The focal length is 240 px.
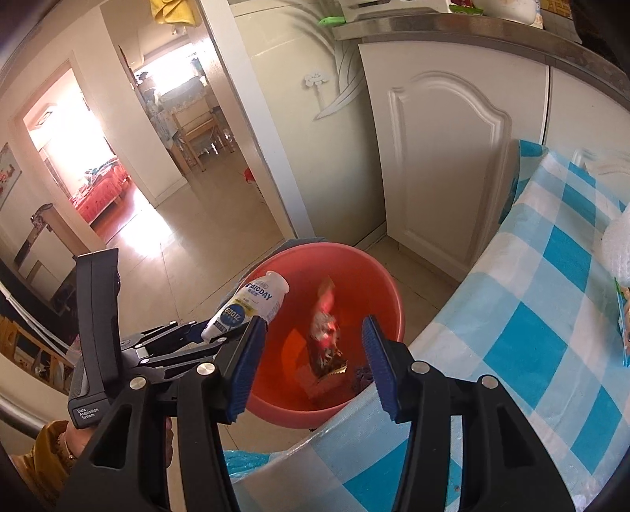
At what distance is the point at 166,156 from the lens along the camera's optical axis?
6.006ft

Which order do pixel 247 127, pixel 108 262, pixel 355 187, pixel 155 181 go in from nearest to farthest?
pixel 108 262 → pixel 247 127 → pixel 355 187 → pixel 155 181

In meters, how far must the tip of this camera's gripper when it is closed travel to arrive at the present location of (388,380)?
0.057

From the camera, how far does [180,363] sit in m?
0.126

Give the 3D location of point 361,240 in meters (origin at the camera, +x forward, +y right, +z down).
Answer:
(0.913, 0.169, -0.076)

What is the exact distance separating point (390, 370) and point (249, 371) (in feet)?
0.180

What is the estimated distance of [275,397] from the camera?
0.267 meters

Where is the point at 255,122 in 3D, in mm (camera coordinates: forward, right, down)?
(431, -127, -286)

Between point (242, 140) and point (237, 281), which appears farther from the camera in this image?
point (237, 281)

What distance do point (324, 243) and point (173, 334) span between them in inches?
8.34

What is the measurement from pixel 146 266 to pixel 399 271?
157.5 centimetres

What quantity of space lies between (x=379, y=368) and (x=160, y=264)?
1.614m

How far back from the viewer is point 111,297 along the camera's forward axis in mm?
101

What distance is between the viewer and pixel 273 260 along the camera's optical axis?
32.2cm

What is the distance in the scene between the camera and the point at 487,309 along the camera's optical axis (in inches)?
5.28

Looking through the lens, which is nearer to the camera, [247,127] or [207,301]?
[247,127]

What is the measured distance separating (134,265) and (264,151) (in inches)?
63.13

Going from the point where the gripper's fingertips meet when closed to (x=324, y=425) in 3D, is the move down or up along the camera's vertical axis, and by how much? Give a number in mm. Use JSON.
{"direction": "down", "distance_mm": 66}

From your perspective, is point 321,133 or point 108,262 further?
point 321,133

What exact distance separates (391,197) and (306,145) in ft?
0.970

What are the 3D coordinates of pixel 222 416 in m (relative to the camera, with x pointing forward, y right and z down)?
(0.061, -0.030, 0.049)

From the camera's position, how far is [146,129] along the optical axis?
1.543 meters

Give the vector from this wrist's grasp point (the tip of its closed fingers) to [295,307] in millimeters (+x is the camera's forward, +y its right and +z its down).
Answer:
(278, -37, 43)

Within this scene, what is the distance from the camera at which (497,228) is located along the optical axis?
0.423 meters

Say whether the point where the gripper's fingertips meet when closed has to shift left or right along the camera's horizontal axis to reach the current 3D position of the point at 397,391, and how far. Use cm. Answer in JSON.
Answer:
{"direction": "right", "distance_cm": 2.7}

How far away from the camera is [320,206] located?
0.712 metres

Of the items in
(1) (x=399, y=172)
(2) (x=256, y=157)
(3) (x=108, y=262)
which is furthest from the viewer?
(1) (x=399, y=172)
